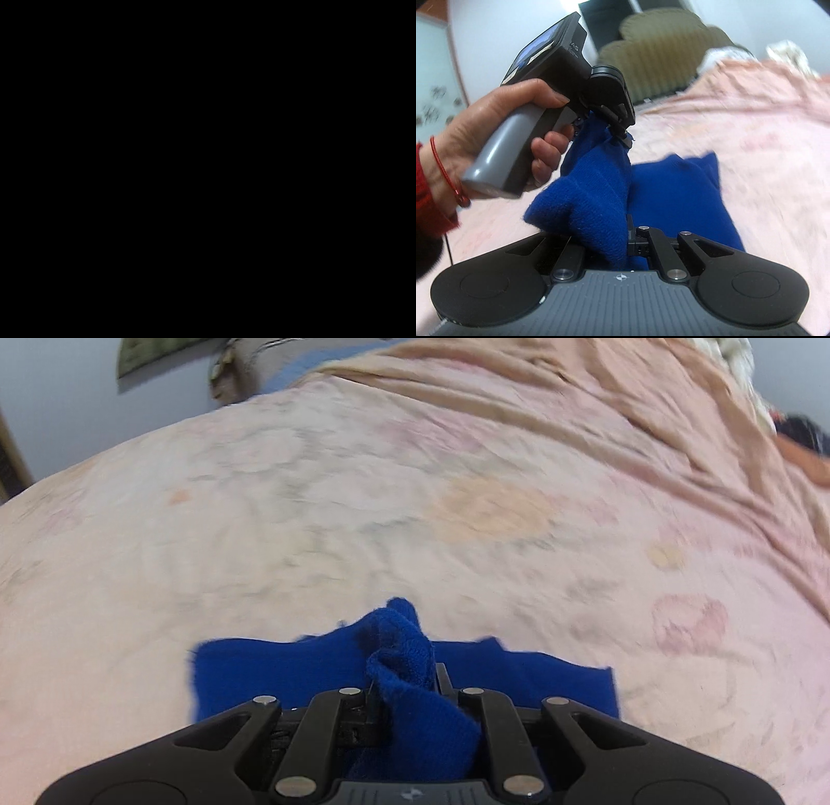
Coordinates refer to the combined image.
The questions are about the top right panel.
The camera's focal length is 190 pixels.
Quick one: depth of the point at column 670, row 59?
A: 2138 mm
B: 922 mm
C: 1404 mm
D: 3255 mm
C
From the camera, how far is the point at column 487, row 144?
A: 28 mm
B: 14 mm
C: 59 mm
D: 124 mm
D
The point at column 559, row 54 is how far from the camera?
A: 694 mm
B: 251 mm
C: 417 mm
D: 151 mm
D
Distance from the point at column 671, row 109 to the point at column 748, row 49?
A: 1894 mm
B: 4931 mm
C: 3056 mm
A
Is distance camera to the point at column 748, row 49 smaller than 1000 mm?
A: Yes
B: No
B
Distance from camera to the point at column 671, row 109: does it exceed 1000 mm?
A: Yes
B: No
B
